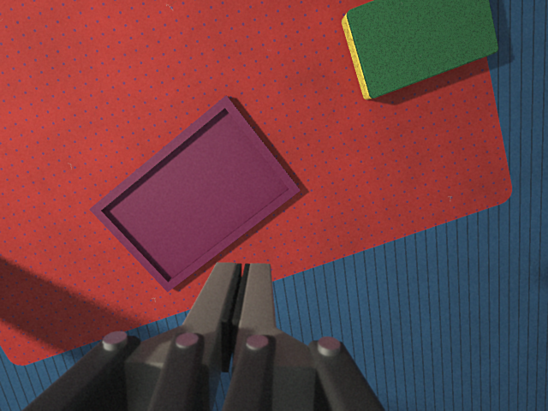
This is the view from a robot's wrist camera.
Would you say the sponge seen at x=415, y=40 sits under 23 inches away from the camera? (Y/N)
Y

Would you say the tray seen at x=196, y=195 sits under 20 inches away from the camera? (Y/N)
Y

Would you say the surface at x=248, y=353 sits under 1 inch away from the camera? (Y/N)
N

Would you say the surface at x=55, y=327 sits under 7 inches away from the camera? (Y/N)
N

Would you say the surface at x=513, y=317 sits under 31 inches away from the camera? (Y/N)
Y

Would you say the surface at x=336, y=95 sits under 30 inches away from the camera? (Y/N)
Y

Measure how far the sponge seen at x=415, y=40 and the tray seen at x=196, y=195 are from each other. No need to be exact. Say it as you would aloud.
Nine inches

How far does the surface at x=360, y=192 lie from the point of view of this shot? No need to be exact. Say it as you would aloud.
Fourteen inches

